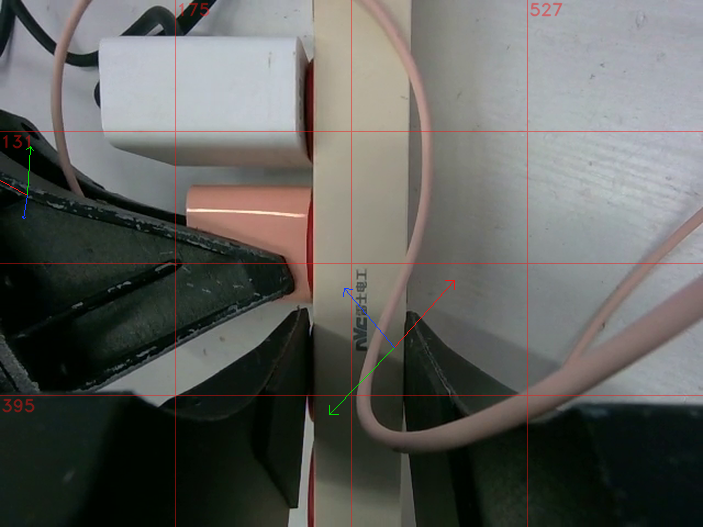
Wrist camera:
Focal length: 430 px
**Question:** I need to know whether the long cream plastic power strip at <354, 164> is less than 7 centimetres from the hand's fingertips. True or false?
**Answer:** true

